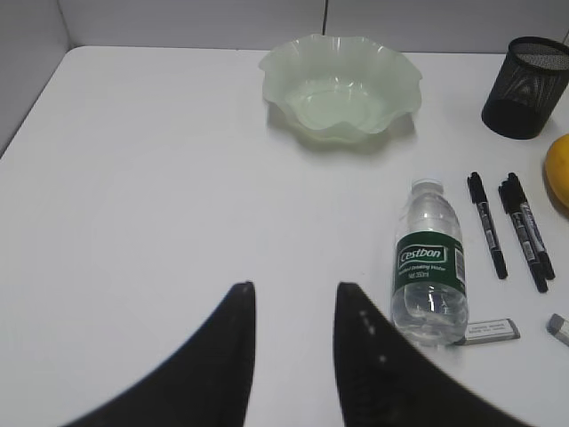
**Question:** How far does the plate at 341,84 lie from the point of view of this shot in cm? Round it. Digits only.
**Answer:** 64

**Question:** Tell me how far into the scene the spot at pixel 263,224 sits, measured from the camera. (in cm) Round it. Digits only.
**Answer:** 46

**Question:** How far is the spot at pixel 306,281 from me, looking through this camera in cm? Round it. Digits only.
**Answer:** 41

